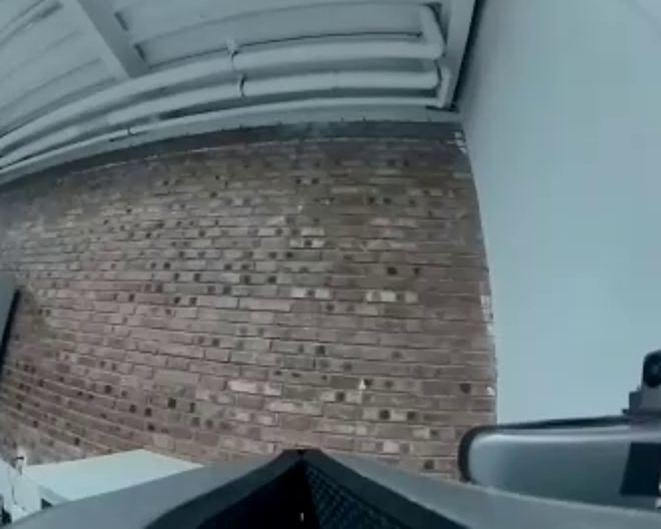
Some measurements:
Checking: how far is the surface at (x=302, y=248) from my camera right now?
1.36 m
Is the surface at (x=80, y=124) less than 2.9 m out from the lens? Answer yes or no.
yes
Can you estimate how far the surface at (x=406, y=336) is from the surface at (x=134, y=328)?
1.24 m
What distance separates the surface at (x=438, y=408) from the surface at (x=80, y=124)?
2.60 m
I need the actual distance from the surface at (x=302, y=248) to the surface at (x=226, y=216), not the on-screen one.
0.44 m
From where this photo was taken, how far away is the surface at (x=134, y=328)?
1.25 m
Estimate the camera's range to the surface at (x=226, y=216).
1.47 m
